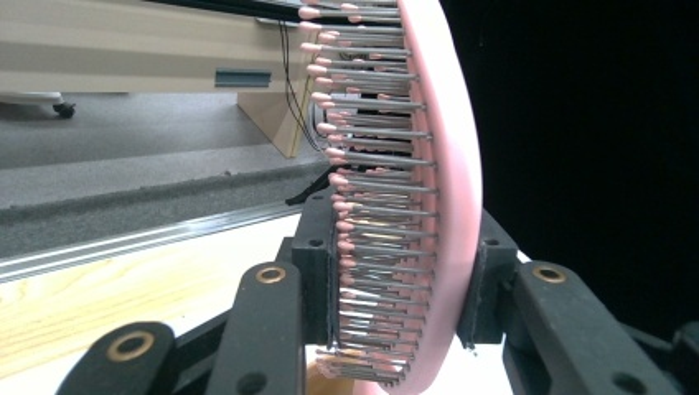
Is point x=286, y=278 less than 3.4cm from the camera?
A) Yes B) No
B

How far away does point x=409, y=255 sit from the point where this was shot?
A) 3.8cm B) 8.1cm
B

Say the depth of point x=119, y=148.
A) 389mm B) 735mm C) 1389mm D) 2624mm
C

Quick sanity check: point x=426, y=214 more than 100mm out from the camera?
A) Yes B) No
B

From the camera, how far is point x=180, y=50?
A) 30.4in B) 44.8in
B

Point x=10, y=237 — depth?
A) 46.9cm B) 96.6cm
B

